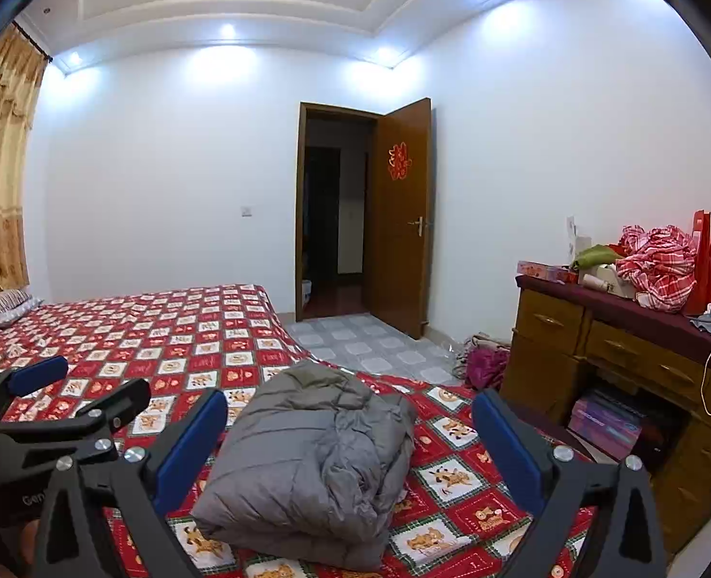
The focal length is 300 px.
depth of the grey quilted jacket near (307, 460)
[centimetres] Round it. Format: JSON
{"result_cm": 27}
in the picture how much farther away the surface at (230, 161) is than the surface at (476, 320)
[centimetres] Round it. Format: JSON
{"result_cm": 33}
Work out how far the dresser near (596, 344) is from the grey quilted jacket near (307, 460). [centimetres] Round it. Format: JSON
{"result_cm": 92}
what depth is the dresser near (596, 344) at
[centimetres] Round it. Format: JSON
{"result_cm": 70}
